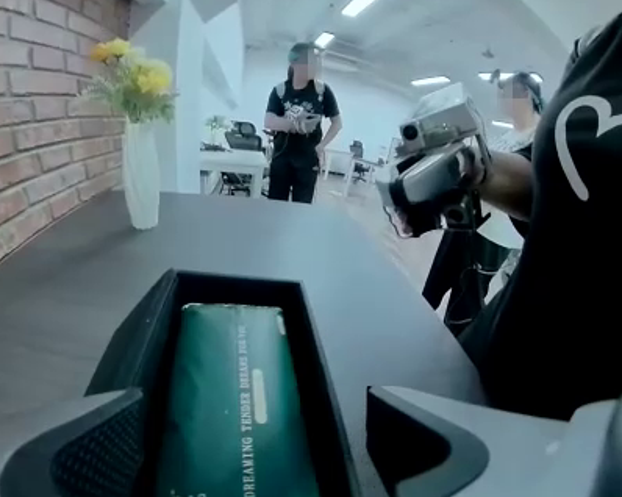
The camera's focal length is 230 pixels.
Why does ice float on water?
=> Ice floats because it is less dense than liquid water.
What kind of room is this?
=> An office-like room
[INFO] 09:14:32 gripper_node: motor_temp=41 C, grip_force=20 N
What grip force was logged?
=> 20 N
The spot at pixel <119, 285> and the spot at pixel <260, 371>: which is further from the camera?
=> The spot at pixel <119, 285>
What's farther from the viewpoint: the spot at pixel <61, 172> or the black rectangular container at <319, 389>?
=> The spot at pixel <61, 172>
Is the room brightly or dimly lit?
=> Brightly lit, by ceiling lights
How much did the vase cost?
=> The photo can't show what the vase cost.
